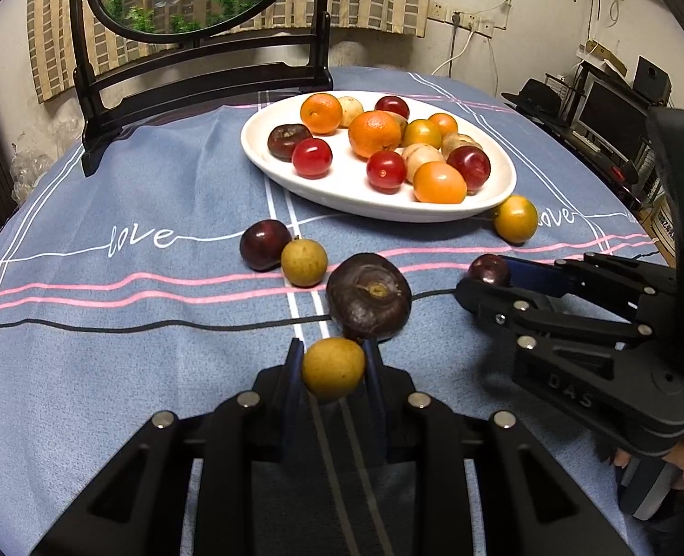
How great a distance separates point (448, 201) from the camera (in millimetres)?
182

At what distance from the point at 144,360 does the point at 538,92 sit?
1.408 m

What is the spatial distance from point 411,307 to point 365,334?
3.1cm

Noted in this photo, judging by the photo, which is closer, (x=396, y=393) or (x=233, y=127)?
(x=396, y=393)

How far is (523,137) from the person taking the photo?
0.335 m

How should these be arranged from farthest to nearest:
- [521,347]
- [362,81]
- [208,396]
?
[362,81] > [208,396] > [521,347]

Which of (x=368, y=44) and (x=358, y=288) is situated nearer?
(x=358, y=288)

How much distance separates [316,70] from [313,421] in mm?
416

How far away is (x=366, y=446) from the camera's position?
0.112m

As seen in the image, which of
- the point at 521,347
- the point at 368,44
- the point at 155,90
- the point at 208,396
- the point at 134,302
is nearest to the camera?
the point at 521,347

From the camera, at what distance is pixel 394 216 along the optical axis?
0.565 feet

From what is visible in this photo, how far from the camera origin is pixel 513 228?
18.8 centimetres

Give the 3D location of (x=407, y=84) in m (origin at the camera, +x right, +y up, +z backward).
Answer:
(0.120, 0.341, -0.414)

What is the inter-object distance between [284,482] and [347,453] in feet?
0.102

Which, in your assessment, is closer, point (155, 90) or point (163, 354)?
point (163, 354)

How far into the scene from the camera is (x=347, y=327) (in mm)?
129

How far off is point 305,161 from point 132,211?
0.150m

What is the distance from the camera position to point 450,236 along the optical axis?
0.642ft

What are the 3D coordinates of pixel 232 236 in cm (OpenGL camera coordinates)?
(-7.3, 2.7, -18.0)

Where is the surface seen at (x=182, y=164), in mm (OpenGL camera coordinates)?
(-149, 106, -223)

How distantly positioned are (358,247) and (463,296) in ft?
0.234

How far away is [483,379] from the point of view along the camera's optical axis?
13.3cm

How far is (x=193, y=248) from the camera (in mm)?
171
